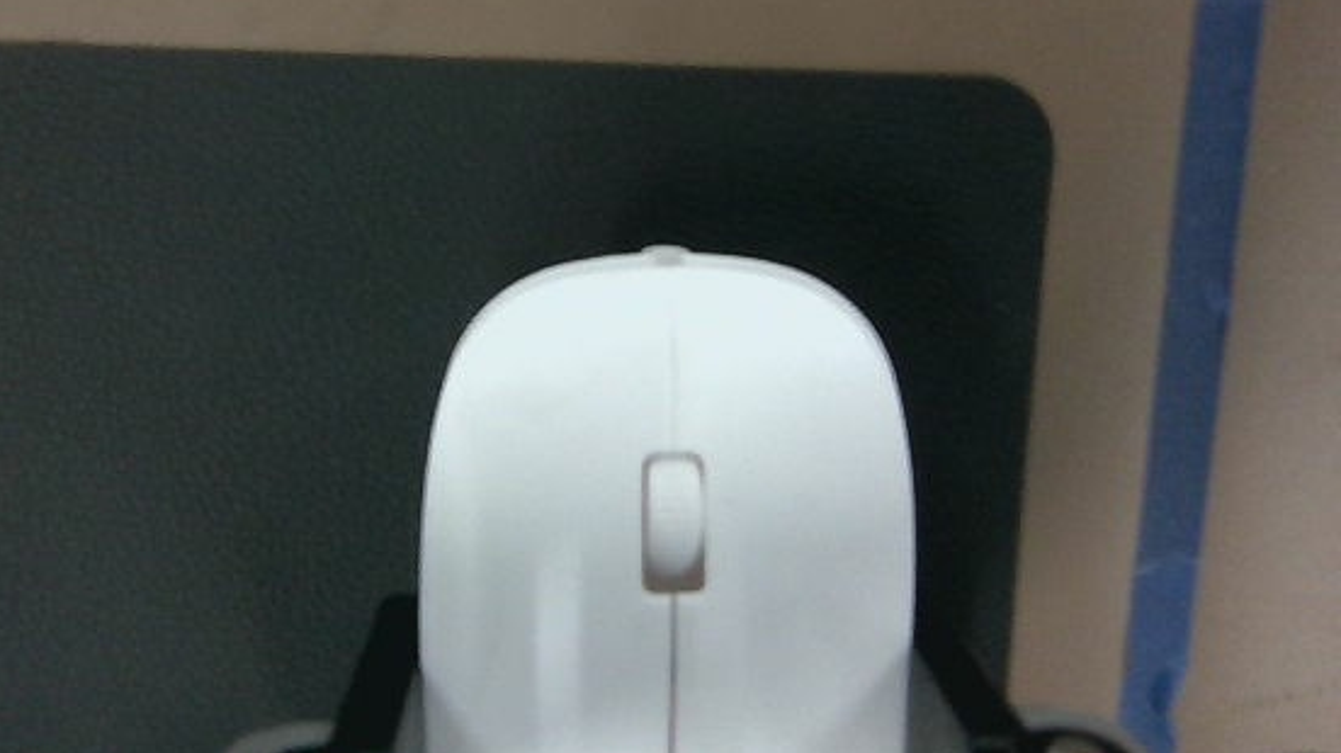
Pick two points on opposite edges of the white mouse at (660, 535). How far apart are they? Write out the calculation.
True span ≈ 5.8 cm
Endpoints: (423, 535), (912, 535)
Apparent span = 912 − 423 = 489 px
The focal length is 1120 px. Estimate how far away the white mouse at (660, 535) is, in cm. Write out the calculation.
Distance from the camera = focal length × true span ÷ apparent span = 1120 × 5.8 ÷ 489 = 13.3 cm
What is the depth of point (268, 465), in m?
0.17
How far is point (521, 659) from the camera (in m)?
0.13
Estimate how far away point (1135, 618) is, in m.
0.17
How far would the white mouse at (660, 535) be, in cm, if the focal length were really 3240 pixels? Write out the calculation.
Distance from the camera = focal length × true span ÷ apparent span = 3240 × 5.8 ÷ 489 = 38.4 cm
